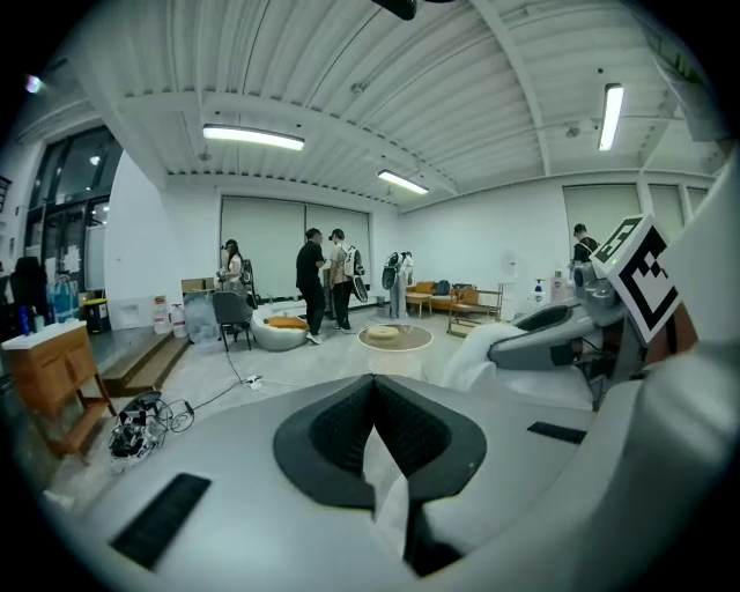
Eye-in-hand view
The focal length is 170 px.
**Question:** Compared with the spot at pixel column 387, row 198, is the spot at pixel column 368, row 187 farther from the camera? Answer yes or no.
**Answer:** No.

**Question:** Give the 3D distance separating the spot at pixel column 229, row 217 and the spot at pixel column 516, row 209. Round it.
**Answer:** 5.5 m.

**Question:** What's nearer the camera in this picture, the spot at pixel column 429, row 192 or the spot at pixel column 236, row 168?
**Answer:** The spot at pixel column 236, row 168.

